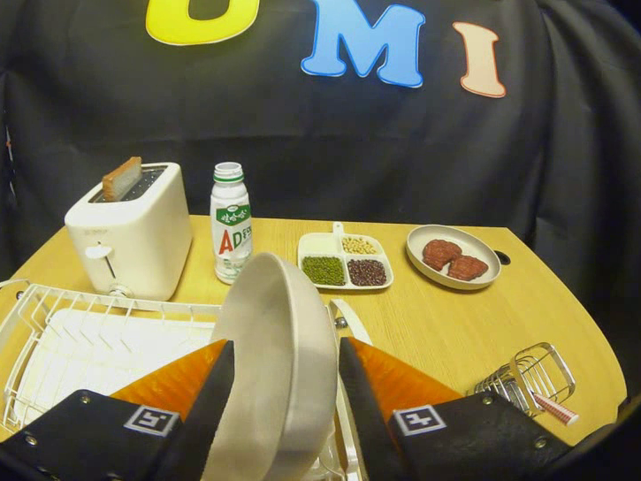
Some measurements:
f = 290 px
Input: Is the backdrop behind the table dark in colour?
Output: Yes, the backdrop behind the table is dark.
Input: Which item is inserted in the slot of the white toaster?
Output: A slice of bread
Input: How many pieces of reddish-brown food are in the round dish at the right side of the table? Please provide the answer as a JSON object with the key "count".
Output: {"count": 2}
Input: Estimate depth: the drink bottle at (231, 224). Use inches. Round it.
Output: Maybe 14 in.
